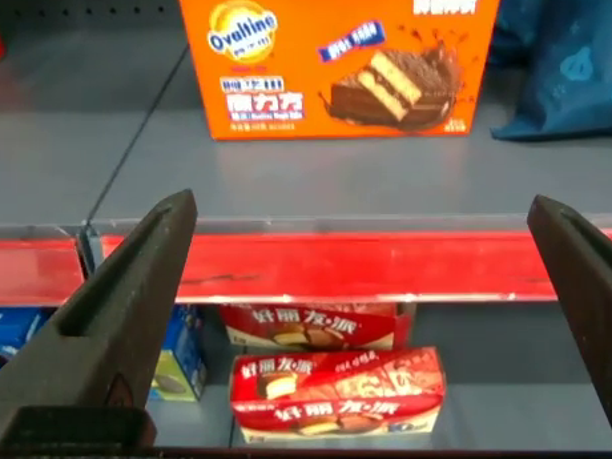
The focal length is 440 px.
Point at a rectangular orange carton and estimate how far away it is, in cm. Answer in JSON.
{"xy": [334, 57], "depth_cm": 26.5}
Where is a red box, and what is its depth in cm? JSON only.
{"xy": [346, 393], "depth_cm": 48.7}
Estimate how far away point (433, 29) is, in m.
0.253
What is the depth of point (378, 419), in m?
0.518
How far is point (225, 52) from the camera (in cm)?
26.0
